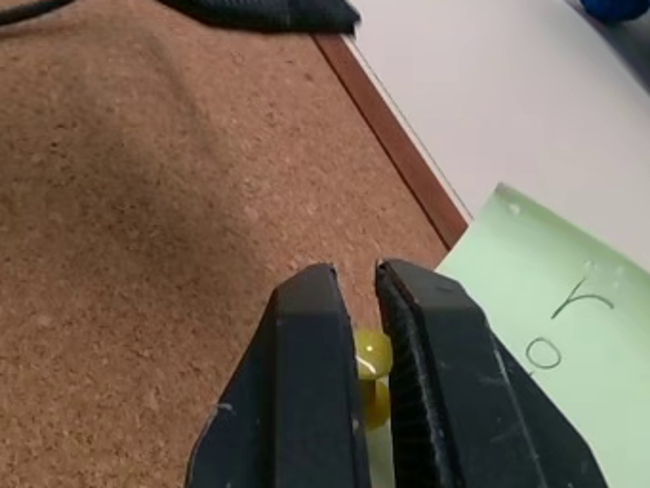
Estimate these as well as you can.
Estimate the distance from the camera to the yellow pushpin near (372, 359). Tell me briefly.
The depth at the yellow pushpin near (372, 359) is 8.4 cm.
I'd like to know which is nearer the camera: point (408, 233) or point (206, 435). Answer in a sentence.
Of point (206, 435) and point (408, 233), the one nearer the lens is point (206, 435).
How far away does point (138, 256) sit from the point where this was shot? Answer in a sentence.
From where the picture was taken, point (138, 256) is about 22.6 cm away.
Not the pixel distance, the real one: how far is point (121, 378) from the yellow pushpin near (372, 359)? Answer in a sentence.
distance from point (121, 378) to the yellow pushpin near (372, 359) is roughly 13.0 cm
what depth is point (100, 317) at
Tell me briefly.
Point (100, 317) is at a depth of 20.7 cm.
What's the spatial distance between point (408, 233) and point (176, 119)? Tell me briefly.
The Euclidean distance from point (408, 233) to point (176, 119) measures 9.9 cm.
